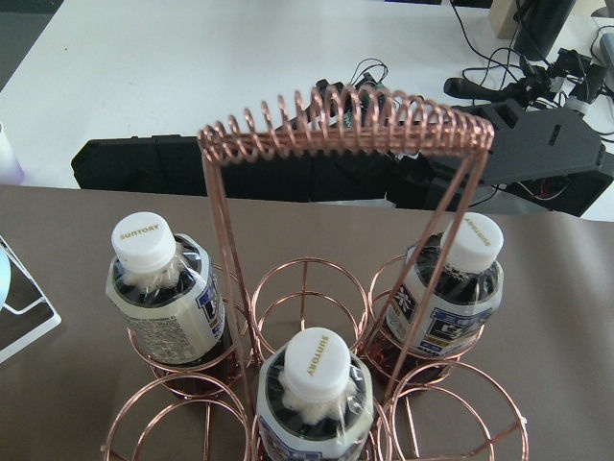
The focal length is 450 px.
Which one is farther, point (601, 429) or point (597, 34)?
point (597, 34)

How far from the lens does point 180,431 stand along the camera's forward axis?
14.93 inches

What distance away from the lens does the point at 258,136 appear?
13.7cm

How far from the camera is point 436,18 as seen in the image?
100.2cm

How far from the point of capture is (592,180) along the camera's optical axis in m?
0.586

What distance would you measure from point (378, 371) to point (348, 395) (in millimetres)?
191

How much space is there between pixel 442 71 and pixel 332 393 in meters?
0.827

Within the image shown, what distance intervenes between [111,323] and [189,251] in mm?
214

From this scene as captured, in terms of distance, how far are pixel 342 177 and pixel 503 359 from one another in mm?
291

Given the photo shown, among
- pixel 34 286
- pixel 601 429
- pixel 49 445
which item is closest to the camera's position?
pixel 49 445

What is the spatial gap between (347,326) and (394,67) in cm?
62.4

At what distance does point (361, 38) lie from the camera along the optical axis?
93.9 cm

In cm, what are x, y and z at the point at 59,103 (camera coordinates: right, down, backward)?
(-42.9, -22.5, -77.1)

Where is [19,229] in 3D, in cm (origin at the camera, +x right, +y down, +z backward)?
(-31.7, -0.4, -49.0)

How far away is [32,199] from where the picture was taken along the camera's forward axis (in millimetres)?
515

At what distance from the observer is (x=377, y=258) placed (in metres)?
0.491

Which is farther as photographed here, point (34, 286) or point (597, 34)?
point (597, 34)

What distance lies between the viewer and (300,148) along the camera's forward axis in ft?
0.451

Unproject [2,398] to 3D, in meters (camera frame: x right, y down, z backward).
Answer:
(-0.266, 0.144, -0.387)

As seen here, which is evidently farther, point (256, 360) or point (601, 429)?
point (601, 429)

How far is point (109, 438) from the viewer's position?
269 millimetres

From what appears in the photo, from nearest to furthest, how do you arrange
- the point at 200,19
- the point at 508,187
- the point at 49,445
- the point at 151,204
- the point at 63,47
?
1. the point at 49,445
2. the point at 151,204
3. the point at 508,187
4. the point at 63,47
5. the point at 200,19

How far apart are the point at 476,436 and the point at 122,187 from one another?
476mm
